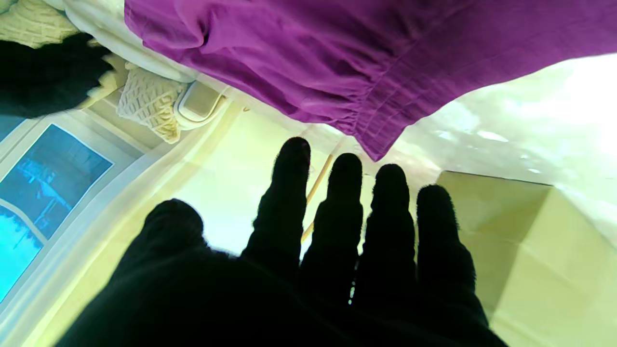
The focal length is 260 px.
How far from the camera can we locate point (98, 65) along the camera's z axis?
25.7cm

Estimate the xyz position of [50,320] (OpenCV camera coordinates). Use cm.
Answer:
(-52.0, 30.2, 51.6)

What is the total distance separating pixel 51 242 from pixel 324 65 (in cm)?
71.1

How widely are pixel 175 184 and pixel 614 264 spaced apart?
2.540 ft

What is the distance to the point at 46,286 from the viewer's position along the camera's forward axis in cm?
52.5

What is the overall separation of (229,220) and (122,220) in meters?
0.240

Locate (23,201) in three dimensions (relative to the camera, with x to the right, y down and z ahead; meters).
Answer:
(-0.642, 0.070, 0.575)

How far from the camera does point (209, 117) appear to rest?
0.712 metres

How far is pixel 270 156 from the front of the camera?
27.01 inches

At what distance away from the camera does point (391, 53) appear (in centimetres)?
14.7

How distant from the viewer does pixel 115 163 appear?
0.630 metres

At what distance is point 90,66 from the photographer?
9.92 inches

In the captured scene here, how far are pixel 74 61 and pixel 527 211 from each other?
41.2cm

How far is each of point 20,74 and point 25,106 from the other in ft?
0.090

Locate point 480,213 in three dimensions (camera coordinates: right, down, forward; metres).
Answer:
(0.146, 0.038, 0.225)

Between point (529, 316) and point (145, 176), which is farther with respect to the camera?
point (145, 176)

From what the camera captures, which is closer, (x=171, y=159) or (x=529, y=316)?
(x=529, y=316)

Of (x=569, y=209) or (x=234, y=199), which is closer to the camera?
(x=569, y=209)

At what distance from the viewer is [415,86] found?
0.152m

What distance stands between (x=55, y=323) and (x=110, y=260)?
14.1 cm

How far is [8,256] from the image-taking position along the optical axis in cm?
54.1
